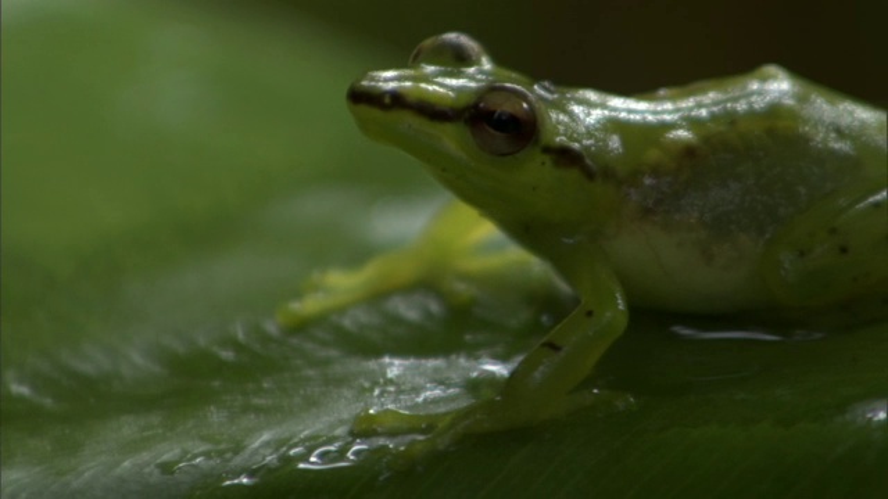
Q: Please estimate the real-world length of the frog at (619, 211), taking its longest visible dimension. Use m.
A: Approx. 0.03m.
